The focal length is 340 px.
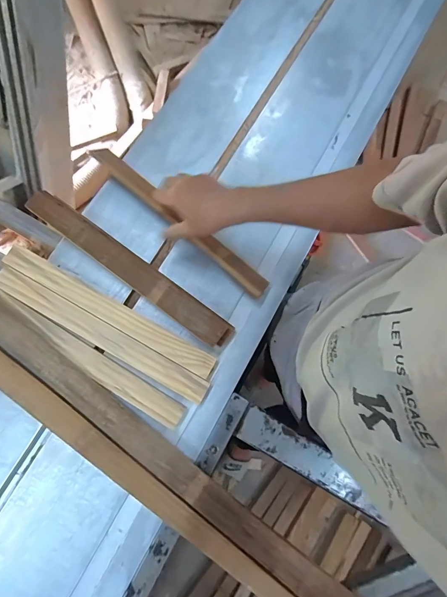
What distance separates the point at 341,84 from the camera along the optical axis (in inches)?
26.79

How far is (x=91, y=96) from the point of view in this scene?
1.576 metres

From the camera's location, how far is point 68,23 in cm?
163.9

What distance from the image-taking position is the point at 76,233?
0.520 meters

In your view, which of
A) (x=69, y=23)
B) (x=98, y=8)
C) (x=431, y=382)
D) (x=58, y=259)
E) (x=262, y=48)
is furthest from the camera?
(x=69, y=23)

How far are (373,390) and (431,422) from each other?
5.7cm

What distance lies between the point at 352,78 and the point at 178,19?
1.470 m

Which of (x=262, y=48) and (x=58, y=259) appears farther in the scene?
(x=262, y=48)

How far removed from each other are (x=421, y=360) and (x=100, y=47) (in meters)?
1.910

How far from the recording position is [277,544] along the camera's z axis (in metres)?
0.474

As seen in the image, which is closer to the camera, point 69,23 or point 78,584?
point 78,584

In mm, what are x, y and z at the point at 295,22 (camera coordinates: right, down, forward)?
(152, -582, 696)

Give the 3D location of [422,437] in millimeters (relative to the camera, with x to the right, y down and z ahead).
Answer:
(151, 105, 259)

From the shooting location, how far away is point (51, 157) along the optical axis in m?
0.578

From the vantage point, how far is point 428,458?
26.2 centimetres

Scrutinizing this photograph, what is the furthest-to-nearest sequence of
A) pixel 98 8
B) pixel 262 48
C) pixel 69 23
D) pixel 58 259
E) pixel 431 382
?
1. pixel 69 23
2. pixel 98 8
3. pixel 262 48
4. pixel 58 259
5. pixel 431 382

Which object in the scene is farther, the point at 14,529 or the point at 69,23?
the point at 69,23

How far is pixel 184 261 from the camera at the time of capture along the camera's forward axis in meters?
0.575

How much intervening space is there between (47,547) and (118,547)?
0.096m

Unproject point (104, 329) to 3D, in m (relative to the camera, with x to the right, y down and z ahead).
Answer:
(-0.183, 0.047, 0.520)

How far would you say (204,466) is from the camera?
0.508 metres

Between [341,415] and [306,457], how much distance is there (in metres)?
0.235

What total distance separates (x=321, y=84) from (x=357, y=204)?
40.3 cm
